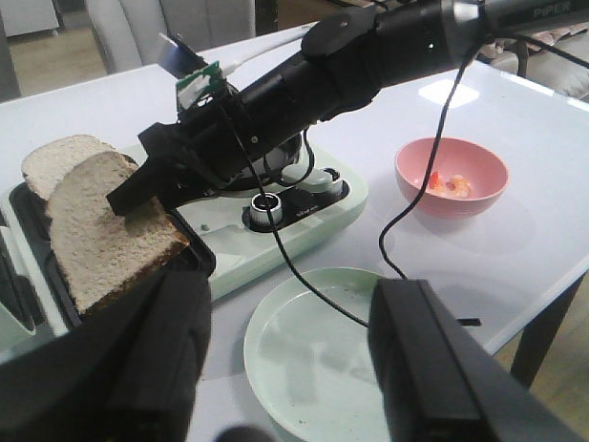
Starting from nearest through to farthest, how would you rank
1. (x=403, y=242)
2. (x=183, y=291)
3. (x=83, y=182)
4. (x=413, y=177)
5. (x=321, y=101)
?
(x=183, y=291) → (x=321, y=101) → (x=83, y=182) → (x=403, y=242) → (x=413, y=177)

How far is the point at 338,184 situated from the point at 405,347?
1.454ft

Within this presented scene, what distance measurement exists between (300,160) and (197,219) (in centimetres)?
15.6

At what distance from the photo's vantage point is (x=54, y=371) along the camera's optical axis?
0.072m

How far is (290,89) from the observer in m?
0.363

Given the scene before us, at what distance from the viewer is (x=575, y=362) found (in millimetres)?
1343

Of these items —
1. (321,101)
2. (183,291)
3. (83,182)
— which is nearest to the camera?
(183,291)

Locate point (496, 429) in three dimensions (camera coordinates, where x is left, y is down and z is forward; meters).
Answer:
(-0.029, 0.029, 0.068)

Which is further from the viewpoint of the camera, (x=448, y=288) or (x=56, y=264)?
(x=448, y=288)

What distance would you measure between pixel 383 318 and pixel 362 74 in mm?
290

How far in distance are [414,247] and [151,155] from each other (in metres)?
0.329

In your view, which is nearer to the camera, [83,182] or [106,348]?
[106,348]

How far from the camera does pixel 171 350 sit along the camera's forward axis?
0.086 metres

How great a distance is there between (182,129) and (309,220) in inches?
7.04

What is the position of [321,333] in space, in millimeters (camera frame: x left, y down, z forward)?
(-26, 109, 460)

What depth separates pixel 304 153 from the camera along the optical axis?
593 millimetres

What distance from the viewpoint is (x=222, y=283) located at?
1.474 feet

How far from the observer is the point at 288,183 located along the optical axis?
54.1cm

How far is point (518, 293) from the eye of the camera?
0.506 meters

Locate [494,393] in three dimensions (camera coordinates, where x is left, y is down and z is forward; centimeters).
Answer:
(-3.1, 2.7, 7.5)

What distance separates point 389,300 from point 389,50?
28.4 cm

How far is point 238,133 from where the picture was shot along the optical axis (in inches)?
14.72

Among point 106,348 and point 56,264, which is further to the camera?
point 56,264
